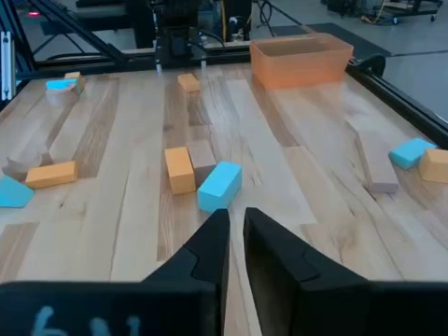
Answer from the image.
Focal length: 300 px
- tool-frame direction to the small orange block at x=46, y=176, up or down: down
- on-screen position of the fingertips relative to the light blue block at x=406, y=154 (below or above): below
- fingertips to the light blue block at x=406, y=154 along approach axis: 287 mm
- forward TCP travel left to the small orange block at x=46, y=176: 270 mm
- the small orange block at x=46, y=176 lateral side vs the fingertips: left
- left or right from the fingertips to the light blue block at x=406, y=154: right
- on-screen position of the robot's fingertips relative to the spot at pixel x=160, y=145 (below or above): below
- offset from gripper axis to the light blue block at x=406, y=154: right: 254 mm, down: 65 mm
